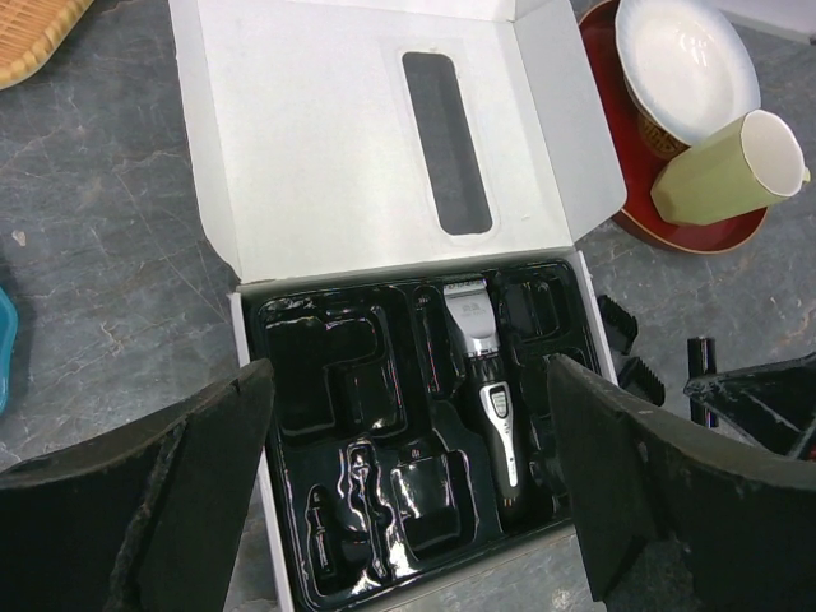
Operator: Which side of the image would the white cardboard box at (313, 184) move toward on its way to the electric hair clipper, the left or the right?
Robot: Right
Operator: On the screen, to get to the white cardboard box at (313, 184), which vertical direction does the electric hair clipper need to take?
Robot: Up
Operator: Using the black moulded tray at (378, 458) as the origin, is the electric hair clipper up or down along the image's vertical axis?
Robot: Up
